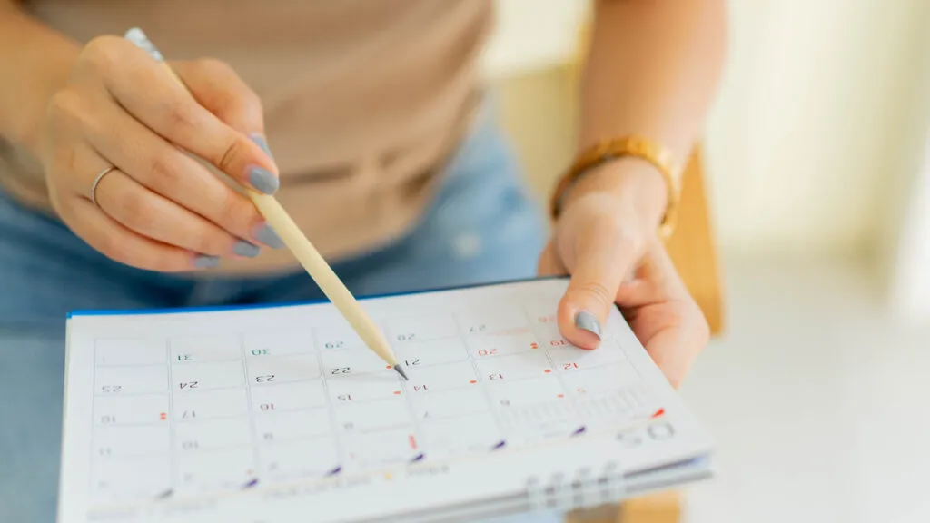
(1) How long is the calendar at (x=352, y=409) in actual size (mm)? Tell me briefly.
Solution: 232 millimetres end to end.
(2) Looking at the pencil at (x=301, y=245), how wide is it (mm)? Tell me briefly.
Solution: Best guess: 7 millimetres.
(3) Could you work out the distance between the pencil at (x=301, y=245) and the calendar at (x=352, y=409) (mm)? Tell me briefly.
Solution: Roughly 71 millimetres in a straight line.
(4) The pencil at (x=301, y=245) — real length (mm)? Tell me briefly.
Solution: I'd say 177 millimetres.
